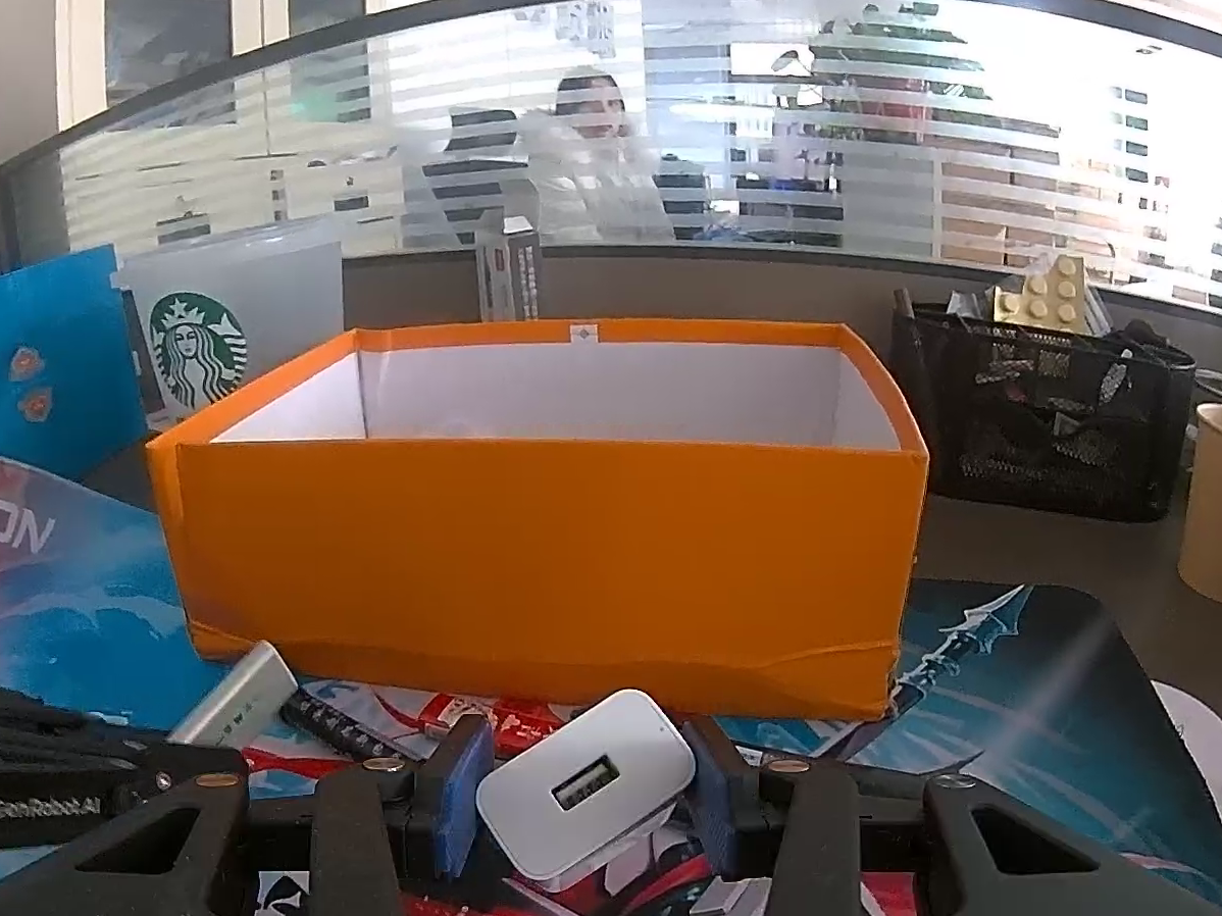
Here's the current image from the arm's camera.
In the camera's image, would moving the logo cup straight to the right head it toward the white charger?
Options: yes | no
yes
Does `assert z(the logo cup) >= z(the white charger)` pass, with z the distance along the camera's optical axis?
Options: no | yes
yes
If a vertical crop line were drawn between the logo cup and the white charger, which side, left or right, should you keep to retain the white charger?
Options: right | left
right
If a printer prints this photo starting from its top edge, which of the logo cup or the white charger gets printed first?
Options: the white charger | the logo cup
the logo cup
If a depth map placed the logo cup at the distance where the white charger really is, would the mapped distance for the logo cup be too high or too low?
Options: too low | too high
too low
